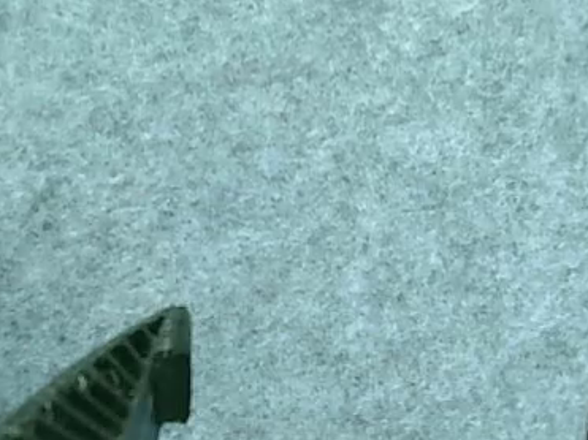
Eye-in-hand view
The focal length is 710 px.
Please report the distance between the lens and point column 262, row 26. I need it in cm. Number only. 20.1
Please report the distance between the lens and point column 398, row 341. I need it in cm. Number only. 18.6
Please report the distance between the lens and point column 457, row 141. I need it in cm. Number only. 20.4
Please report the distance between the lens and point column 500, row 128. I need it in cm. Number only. 20.7
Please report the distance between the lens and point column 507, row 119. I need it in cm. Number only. 20.9
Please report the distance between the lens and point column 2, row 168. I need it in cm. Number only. 17.8
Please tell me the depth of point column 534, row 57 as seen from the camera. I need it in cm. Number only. 21.5
